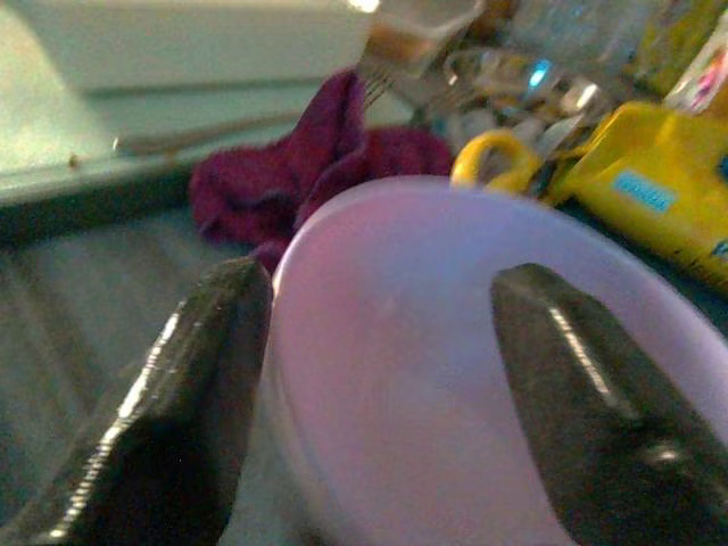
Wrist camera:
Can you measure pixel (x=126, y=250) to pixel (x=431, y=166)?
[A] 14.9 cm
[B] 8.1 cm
A
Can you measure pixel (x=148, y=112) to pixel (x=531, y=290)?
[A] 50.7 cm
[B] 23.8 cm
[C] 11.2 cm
B
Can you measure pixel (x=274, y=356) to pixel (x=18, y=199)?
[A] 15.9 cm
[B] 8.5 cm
A
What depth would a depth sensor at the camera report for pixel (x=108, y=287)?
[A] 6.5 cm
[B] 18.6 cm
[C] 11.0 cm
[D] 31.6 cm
B
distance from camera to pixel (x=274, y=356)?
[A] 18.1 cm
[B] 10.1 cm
B
